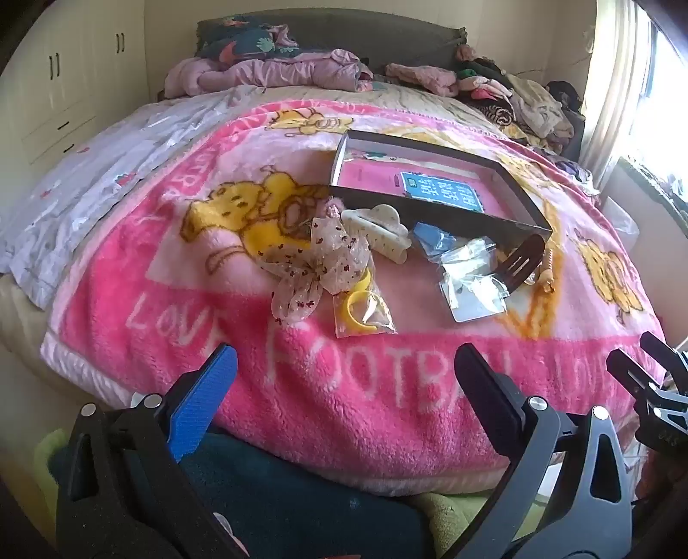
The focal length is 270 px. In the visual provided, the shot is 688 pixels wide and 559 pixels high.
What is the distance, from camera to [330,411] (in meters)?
0.17

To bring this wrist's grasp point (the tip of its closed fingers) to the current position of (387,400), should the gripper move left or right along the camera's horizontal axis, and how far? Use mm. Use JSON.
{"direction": "right", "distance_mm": 32}

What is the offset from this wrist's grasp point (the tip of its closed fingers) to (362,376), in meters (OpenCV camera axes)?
(0.014, 0.042, 0.056)

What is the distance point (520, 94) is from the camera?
1.21m

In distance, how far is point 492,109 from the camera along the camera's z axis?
4.131 feet

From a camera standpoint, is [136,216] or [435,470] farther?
[136,216]

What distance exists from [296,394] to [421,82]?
1836mm

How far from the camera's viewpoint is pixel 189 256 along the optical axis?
0.783ft

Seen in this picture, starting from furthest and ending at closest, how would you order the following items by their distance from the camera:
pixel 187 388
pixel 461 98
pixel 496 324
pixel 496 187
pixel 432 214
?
1. pixel 461 98
2. pixel 496 187
3. pixel 432 214
4. pixel 496 324
5. pixel 187 388

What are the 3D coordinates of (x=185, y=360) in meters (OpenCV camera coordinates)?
(-0.125, 0.068, 0.174)

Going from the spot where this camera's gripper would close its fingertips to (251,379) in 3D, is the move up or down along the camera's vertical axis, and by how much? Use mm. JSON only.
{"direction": "down", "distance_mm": 43}

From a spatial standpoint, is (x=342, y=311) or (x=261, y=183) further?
(x=261, y=183)

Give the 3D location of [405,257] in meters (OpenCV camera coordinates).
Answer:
(0.060, -0.016, 0.256)

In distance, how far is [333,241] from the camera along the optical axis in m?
0.22

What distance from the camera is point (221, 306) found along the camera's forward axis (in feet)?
0.67

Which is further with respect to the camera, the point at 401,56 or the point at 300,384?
the point at 401,56

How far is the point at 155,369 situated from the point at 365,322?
7.07 inches

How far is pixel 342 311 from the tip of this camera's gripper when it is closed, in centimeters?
7.6

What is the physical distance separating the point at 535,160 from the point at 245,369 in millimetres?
917

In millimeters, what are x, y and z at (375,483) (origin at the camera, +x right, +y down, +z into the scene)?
(24, 160, 155)

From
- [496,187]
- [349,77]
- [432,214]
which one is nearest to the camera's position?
[432,214]

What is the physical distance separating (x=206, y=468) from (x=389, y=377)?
0.507 ft

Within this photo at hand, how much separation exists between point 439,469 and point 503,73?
238.7 cm

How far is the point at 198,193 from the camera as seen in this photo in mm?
331

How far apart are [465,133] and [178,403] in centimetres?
89.2

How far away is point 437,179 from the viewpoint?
39.3 centimetres

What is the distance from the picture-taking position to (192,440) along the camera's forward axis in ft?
0.21
